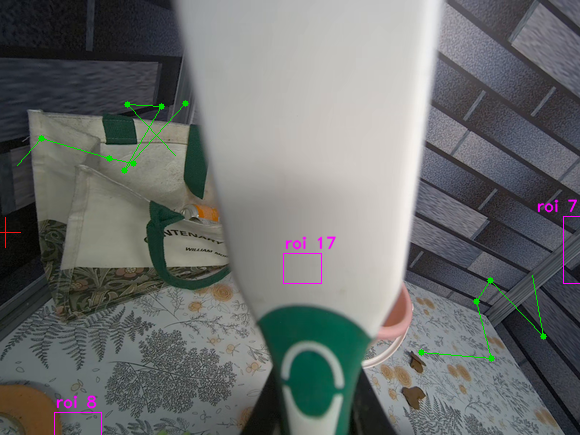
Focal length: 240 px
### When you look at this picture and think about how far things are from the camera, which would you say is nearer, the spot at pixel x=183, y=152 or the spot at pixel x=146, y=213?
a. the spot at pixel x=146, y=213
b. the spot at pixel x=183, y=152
a.

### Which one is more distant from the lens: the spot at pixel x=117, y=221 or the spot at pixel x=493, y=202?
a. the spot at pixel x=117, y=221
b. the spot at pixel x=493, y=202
b.

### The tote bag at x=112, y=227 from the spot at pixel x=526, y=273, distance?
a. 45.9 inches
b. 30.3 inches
a.

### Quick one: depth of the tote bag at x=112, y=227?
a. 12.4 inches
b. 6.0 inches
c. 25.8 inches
a.

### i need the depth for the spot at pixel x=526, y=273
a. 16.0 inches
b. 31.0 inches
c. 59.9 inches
b.

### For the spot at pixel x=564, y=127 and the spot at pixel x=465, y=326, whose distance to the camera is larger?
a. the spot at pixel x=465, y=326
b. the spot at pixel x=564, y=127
a.

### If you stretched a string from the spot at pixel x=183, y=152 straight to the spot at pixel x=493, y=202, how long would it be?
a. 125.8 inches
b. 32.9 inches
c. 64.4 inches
b.

